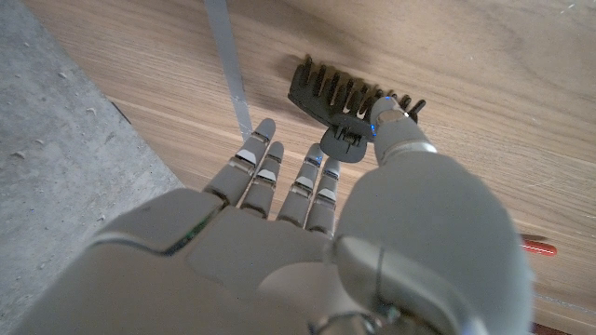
point (336, 133) or point (208, 82) farther away: point (208, 82)
point (69, 204) or point (440, 32) farther away: point (69, 204)
point (334, 60) or point (345, 194) farther away: point (345, 194)
point (277, 56) observed depth: 17 centimeters
spatial distance point (440, 32) to point (336, 133): 8 centimeters
point (345, 194) ↔ point (334, 60) distance: 21 centimeters
